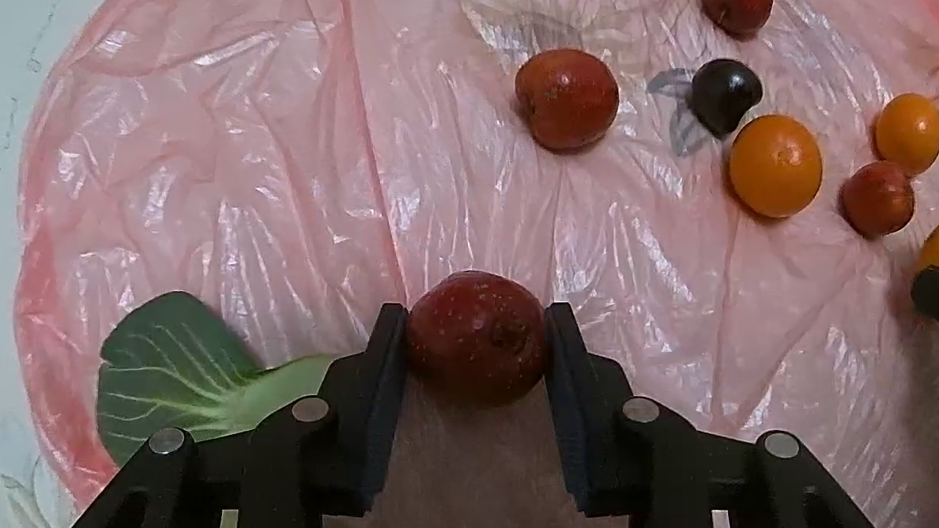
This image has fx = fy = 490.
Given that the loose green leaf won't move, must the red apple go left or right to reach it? left
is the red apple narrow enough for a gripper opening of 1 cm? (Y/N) N.
